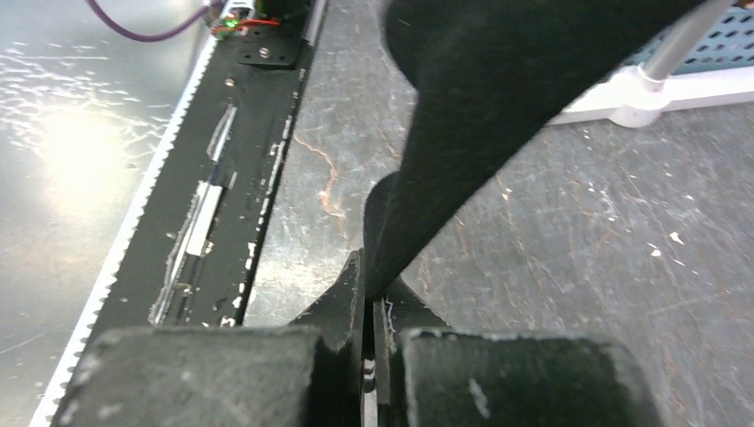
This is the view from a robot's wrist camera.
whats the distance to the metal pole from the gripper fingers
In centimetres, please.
Distance is 33.7 centimetres.
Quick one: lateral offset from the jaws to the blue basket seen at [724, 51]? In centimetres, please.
Estimate: 33.9 centimetres to the right.
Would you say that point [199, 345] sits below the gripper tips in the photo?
Yes.
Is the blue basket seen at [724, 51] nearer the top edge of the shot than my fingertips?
Yes.
